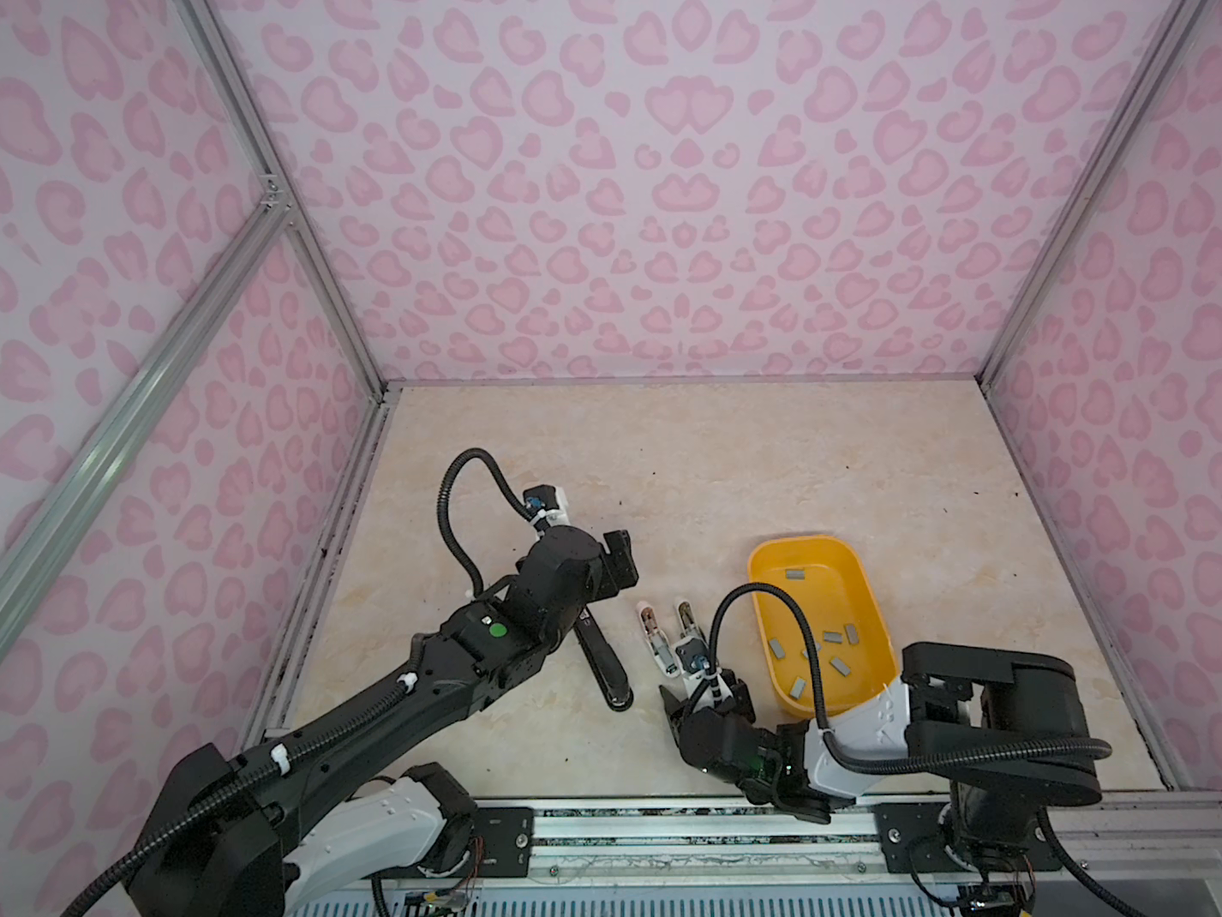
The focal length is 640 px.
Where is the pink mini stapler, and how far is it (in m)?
(644, 610), 0.869 m
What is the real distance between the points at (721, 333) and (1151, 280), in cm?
63.4
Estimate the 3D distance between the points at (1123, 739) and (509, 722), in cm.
80.0
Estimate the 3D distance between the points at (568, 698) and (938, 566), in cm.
58.7
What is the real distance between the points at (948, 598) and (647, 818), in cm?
52.8
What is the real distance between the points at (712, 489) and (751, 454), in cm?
10.5
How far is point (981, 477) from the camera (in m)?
1.093
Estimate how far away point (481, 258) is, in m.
1.066
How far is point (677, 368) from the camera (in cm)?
125.4
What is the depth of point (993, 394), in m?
1.272
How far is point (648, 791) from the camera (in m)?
0.788
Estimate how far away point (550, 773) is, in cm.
80.3
